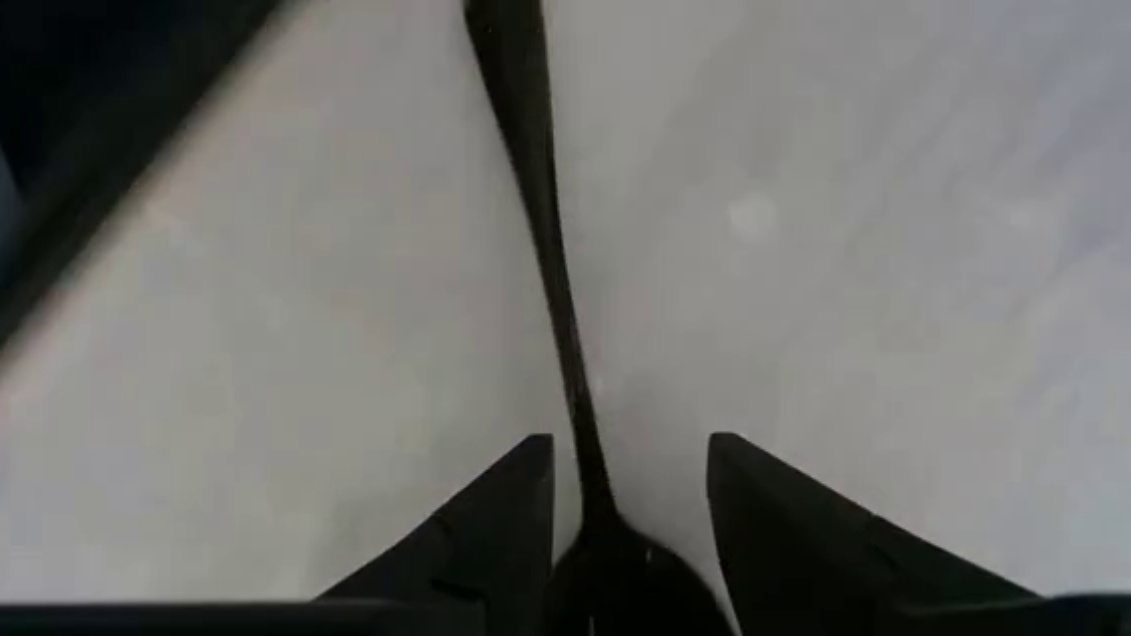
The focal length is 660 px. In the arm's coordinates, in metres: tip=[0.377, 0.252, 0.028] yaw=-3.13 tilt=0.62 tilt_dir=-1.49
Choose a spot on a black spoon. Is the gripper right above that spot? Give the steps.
Black spoon: at (544, 261)
Spot straight below the gripper: (644, 483)
Gap right in the image ~ -0.019 m
Gap up in the image ~ 0.044 m
Image right, in the arm's axes = (cos(yaw), sin(yaw)) = (cos(-3.13), sin(-3.13)) = (-1.000, -0.012)
Image up, in the arm's axes = (-sin(yaw), cos(yaw)) = (0.012, -1.000)
Move = gap right * image right + gap up * image up = -0.019 * (-1.000, -0.012) + 0.044 * (0.012, -1.000) = (0.020, -0.044) m
Target = tip + move = (0.377, 0.252) + (0.020, -0.044) = (0.397, 0.208) m
Length of the move = sqrt(0.020**2 + (-0.044)**2) = 0.048 m
Lined up (within 0.02 m)? 0.048 >= 0.02, so no
